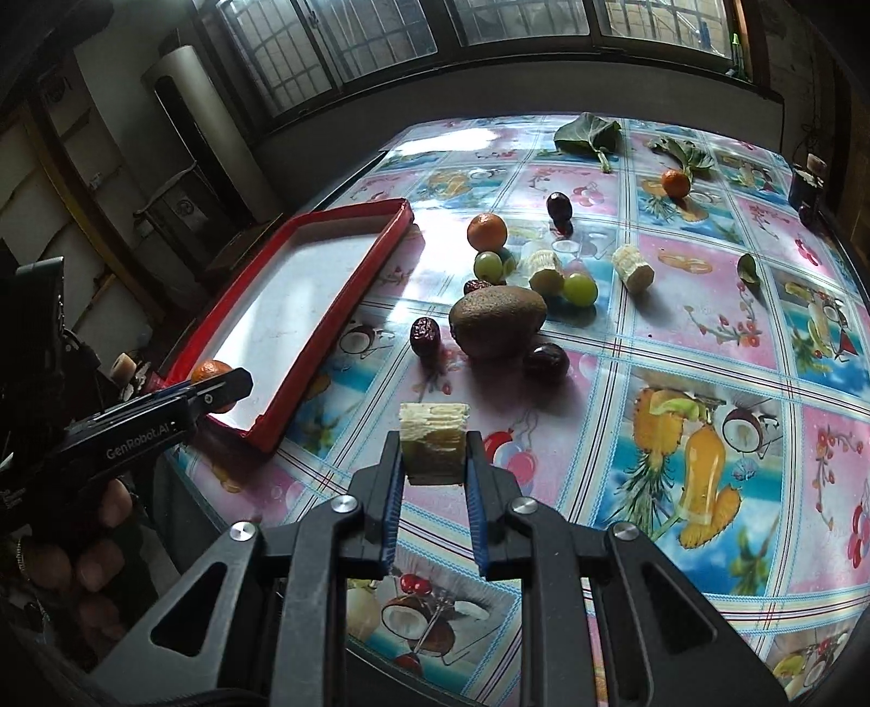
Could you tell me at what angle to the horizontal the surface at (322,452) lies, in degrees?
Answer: 0
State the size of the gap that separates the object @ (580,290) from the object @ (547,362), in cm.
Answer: 4.9
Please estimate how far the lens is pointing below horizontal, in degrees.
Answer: 49
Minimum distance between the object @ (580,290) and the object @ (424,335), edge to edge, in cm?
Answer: 9.1
